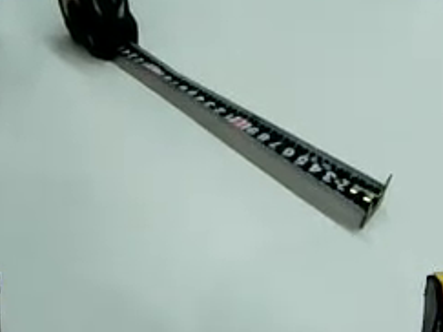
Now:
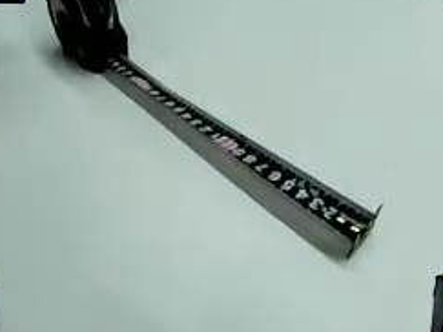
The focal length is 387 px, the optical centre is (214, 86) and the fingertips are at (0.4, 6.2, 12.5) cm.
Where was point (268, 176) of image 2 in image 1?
[282, 152]
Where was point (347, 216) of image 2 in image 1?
[359, 187]
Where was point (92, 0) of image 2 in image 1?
out of view
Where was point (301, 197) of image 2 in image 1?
[315, 171]
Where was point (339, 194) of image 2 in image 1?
[351, 167]
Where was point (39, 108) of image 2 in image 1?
[47, 95]
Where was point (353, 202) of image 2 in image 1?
[364, 174]
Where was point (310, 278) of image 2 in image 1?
[319, 254]
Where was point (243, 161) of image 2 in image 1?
[257, 139]
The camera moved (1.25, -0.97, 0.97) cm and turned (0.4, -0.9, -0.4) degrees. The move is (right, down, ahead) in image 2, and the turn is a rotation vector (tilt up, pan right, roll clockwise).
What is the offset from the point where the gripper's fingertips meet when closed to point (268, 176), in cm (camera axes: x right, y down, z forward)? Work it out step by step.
In image 1: (282, 152)
Lens distortion: small
With the camera's turn undone = (282, 152) rotated by (-0.4, 0.9, 0.4) degrees = (288, 155)
Shift in y = 155 − 176 = -21 px
Pixels from centre = 155 − 86 = 69 px
Depth = (focal length × move down − pixels from centre × move ahead) ÷ shift = (387 × (-0.97) − 69 × 0.97) ÷ (-21) = (-375.39 − 66.93) ÷ (-21) = -442.32 ÷ (-21) = 21.1 cm
Right of the camera = (x − centre x) × depth ÷ focal length = (268 − 214) × 21.1 ÷ 387 = 2.9 cm
Down from the camera = (y − centre y) × depth ÷ focal length = (176 − 86) × 21.1 ÷ 387 = 4.9 cm
Offset = (right, down, depth) − fingertips = (2.9, 4.9, 21.1) − (0.4, 6.2, 12.5) = (2.5, -1.3, 8.6) cm
Between the fingers? no
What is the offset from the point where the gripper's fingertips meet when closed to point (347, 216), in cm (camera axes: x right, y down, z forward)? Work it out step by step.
In image 1: (359, 187)
Lens distortion: too large to triangulate
Estimated depth ≈ 18.2 cm
Right of the camera ≈ 6.8 cm
Down from the camera ≈ 6.7 cm
Offset = (right, down, depth) − fingertips = (6.8, 6.7, 18.2) − (0.4, 6.2, 12.5) = (6.4, 0.5, 5.7) cm
Between the fingers? no
